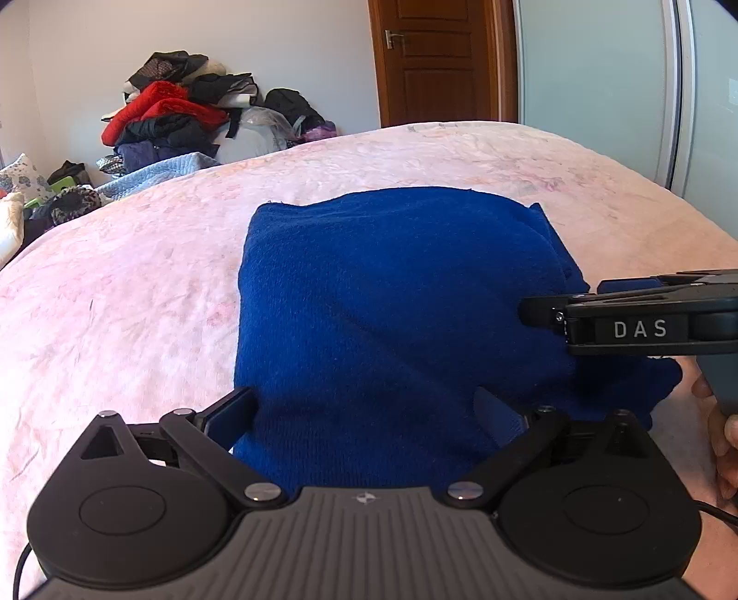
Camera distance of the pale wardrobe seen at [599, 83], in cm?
66.5 centimeters
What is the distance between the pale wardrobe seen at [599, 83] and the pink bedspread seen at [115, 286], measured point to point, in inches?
46.8 inches
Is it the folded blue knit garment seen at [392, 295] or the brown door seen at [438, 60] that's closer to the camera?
the folded blue knit garment
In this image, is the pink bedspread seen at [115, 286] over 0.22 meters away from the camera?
yes
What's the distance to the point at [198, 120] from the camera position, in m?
1.446 meters
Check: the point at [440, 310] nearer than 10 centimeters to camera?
no
